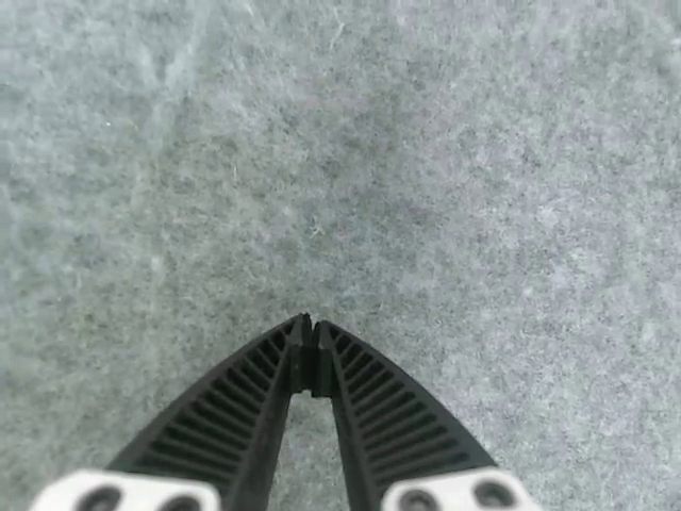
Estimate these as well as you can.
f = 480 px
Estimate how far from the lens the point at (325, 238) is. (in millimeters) 149mm
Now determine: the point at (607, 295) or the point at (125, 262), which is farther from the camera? the point at (607, 295)
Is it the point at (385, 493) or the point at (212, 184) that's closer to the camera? the point at (385, 493)
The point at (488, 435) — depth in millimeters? 158mm
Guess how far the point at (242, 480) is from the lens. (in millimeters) 78mm
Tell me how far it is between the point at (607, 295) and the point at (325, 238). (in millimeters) 111mm
